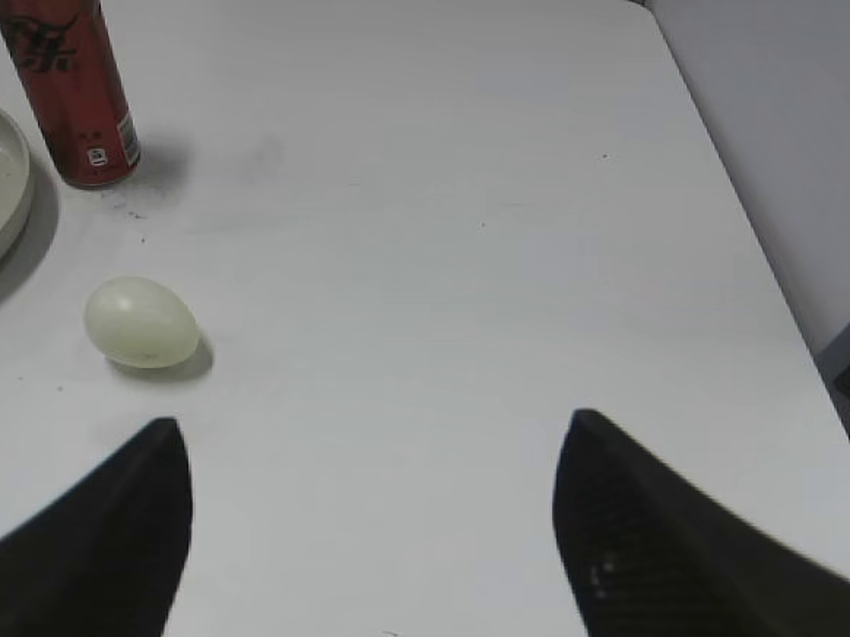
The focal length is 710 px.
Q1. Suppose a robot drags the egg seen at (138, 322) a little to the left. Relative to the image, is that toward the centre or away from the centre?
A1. Away from the centre.

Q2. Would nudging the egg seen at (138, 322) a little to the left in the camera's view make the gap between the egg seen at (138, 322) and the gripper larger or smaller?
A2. Larger.

